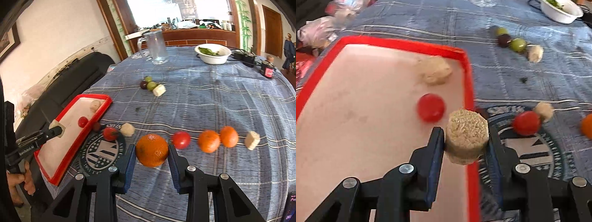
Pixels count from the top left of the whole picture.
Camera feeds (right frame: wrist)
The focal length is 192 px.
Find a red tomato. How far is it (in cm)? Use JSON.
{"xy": [431, 108], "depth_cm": 19.9}
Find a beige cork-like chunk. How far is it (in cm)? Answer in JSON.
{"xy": [468, 134], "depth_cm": 10.4}
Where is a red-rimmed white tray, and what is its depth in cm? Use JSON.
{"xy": [362, 41], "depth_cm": 26.3}
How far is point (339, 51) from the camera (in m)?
0.247
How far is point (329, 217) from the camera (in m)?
0.045
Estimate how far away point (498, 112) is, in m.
0.242
